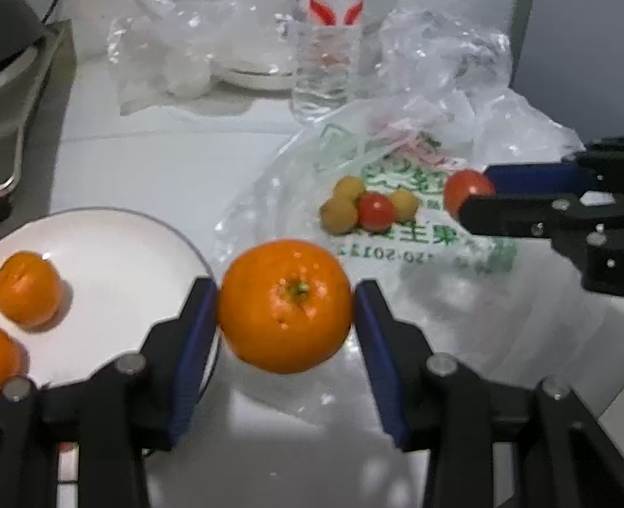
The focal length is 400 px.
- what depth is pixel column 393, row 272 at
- 10.4 inches.
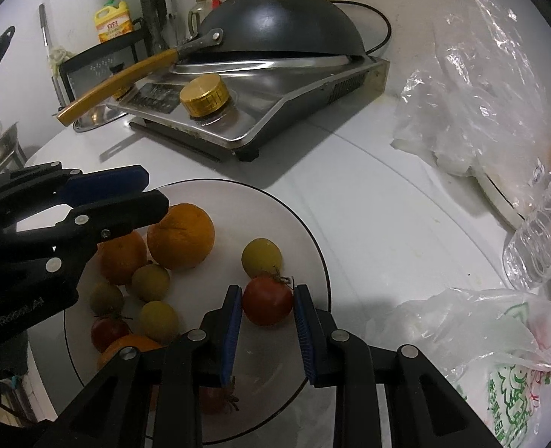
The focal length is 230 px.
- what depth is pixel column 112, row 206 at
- 3.5 inches.
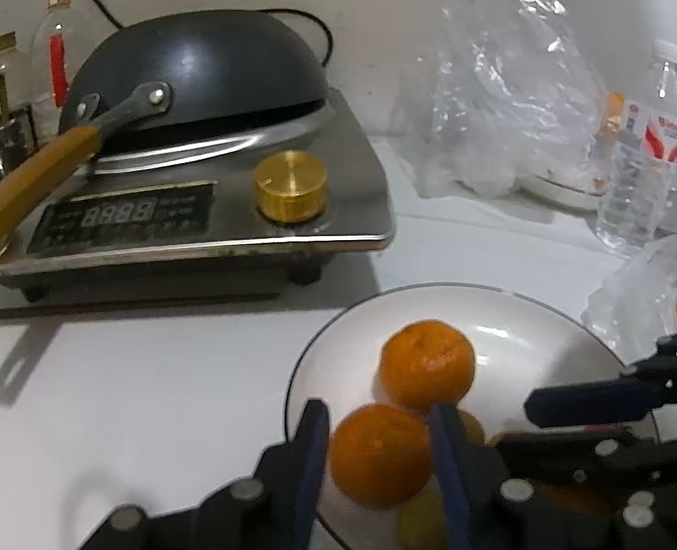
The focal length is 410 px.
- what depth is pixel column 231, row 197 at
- 9.1 inches.
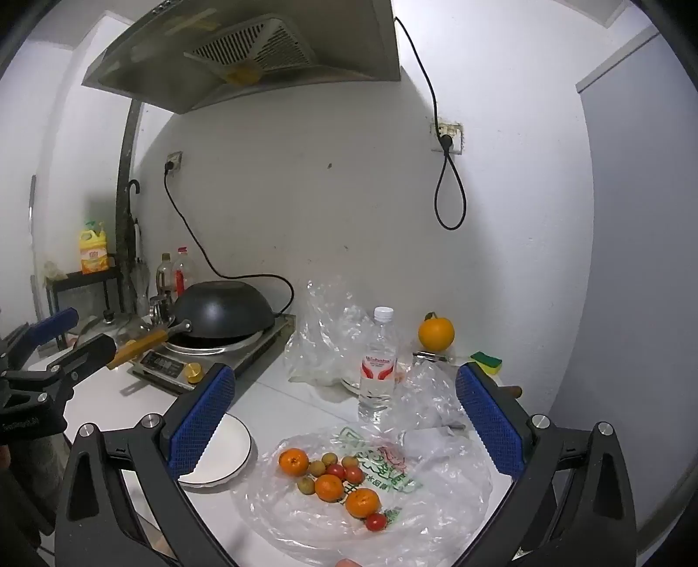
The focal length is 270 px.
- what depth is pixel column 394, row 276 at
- 29.6 inches.
